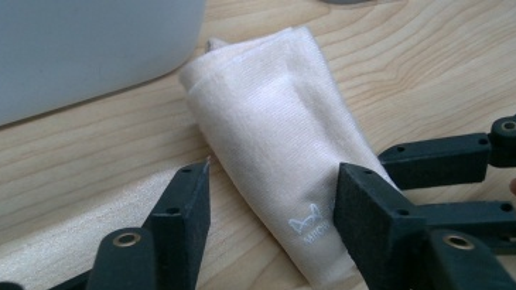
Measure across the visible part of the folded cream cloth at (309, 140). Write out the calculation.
Real span ≈ 4.5 cm
Endpoints: (234, 182), (353, 117)
Span in pixels = √((353 - 234)² + (182 - 117)²) = 136 px
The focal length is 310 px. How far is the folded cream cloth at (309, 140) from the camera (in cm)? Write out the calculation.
Depth = focal length · real span / span in pixels = 310 · 4.5 / 136 = 10.3 cm
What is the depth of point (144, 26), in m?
0.108
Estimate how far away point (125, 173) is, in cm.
11.5
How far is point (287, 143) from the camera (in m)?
0.095
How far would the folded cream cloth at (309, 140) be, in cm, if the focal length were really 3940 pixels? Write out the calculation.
Depth = focal length · real span / span in pixels = 3940 · 4.5 / 136 = 130.4 cm
